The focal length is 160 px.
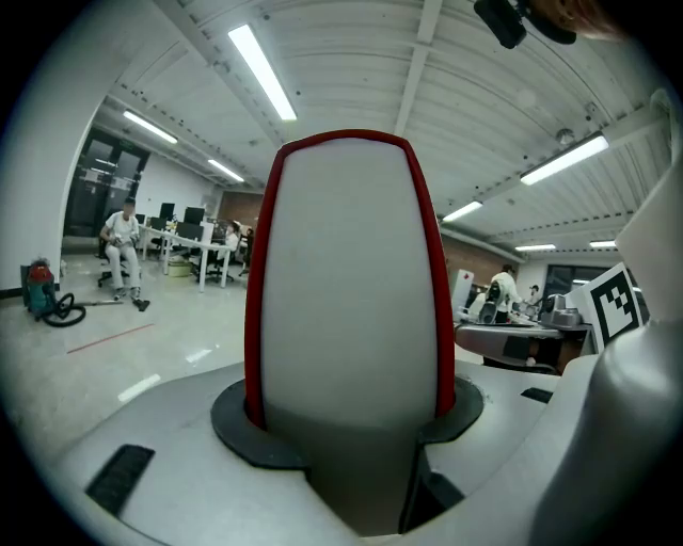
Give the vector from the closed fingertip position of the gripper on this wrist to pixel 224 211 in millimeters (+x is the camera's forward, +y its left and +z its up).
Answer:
(4181, 3863, 2006)

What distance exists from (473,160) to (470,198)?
1253 mm

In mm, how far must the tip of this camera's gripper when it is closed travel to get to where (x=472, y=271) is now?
5668

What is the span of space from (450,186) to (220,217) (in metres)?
6.294

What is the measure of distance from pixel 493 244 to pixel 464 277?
1572 millimetres

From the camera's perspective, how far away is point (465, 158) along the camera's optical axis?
5.539 ft

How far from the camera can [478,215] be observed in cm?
319.1

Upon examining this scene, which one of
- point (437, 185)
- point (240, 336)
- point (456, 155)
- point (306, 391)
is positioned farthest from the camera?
point (437, 185)

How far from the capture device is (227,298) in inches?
82.74

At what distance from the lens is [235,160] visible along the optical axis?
309.7 centimetres

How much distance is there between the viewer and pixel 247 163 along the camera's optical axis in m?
3.246

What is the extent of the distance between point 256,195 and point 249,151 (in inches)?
67.25

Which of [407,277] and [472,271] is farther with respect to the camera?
[472,271]

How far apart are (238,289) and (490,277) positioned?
6707mm

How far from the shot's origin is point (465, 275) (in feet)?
13.197

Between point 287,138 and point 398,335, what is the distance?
334.3 centimetres

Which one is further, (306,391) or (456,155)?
(456,155)

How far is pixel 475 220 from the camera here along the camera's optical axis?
11.328 feet

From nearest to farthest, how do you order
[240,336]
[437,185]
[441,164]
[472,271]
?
[240,336], [441,164], [437,185], [472,271]

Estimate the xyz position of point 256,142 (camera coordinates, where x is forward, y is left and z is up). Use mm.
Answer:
(2365, 1694, 2502)

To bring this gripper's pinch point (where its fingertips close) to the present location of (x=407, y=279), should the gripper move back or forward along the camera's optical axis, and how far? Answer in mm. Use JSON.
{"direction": "back", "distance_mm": 53}

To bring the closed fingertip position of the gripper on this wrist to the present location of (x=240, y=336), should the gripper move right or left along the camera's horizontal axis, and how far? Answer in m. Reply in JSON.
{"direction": "left", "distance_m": 1.061}

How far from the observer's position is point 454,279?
4203mm

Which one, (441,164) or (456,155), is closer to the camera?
(456,155)

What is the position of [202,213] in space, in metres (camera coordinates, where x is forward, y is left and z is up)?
(1.939, 2.214, 0.913)

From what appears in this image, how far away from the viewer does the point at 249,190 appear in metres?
4.175

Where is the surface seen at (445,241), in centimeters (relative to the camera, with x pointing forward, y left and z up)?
(427.4, -296.1, 91.5)
